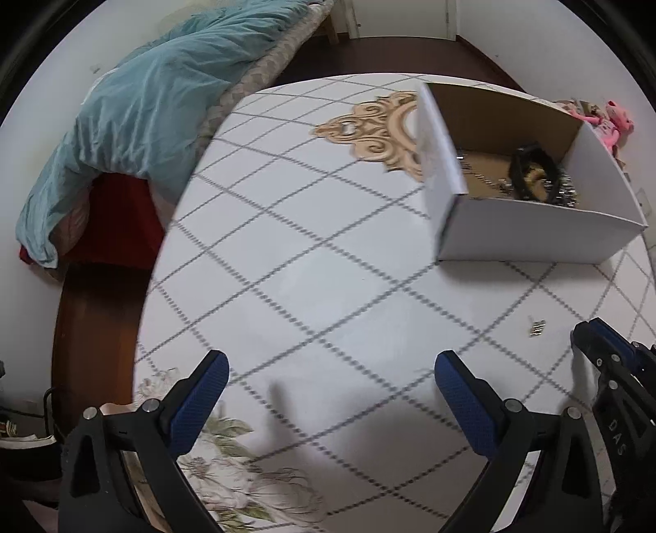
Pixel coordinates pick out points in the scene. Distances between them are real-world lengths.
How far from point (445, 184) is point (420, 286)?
2.74 inches

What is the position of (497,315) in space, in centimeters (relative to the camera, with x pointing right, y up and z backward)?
(11.1, -2.4, -13.8)

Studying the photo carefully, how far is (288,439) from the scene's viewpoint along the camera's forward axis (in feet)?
0.45

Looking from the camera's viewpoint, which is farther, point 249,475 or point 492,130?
point 492,130

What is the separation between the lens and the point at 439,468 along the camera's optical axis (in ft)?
0.36

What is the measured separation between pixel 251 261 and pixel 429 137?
0.15 metres

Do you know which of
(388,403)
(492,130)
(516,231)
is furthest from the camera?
(492,130)

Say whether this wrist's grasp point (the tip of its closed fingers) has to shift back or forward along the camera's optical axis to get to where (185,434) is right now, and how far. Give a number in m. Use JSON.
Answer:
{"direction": "back", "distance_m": 0.066}

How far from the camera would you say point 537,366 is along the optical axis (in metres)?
0.12

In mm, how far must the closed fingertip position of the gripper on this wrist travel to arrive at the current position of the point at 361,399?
43

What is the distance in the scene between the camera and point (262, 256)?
18.8 cm

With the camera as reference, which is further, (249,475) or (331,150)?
(331,150)

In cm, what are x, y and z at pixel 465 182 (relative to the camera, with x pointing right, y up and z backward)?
(11.3, 8.0, -17.6)

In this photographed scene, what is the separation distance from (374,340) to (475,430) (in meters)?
0.09

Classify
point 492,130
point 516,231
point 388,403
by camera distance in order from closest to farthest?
point 516,231 → point 388,403 → point 492,130

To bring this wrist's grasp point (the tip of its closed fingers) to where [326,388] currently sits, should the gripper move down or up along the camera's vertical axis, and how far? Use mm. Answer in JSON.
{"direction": "down", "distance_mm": 32}

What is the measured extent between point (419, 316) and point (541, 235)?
0.10 metres

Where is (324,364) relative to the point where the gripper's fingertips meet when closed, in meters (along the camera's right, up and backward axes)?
(-0.003, -0.018, -0.020)

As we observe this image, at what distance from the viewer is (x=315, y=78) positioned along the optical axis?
1122mm

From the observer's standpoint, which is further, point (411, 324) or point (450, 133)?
point (450, 133)

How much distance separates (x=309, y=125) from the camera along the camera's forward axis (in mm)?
241

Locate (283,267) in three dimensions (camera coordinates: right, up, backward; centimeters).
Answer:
(-3.4, 0.8, -18.0)

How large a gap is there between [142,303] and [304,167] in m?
0.90

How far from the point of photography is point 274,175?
219mm

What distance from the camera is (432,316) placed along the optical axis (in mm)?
148

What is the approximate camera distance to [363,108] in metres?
0.24

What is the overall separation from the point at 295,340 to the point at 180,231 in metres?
0.17
